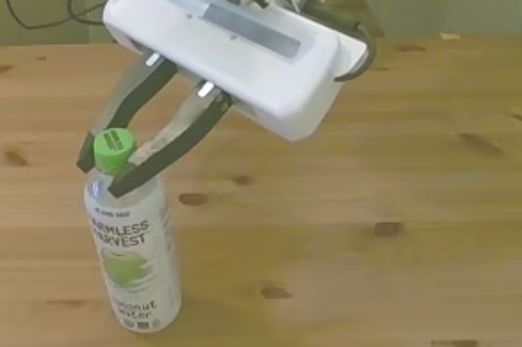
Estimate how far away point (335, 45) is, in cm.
45.6
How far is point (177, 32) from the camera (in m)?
0.515
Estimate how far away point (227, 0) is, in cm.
51.4
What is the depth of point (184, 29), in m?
0.515
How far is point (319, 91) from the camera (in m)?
0.450
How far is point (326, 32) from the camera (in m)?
0.464
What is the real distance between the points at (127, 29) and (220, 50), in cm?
8.8
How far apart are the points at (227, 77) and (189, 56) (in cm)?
3.8
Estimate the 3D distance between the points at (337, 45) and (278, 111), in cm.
6.0
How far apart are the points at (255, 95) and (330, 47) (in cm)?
5.8
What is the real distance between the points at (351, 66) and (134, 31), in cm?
16.8
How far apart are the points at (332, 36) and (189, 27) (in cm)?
10.7
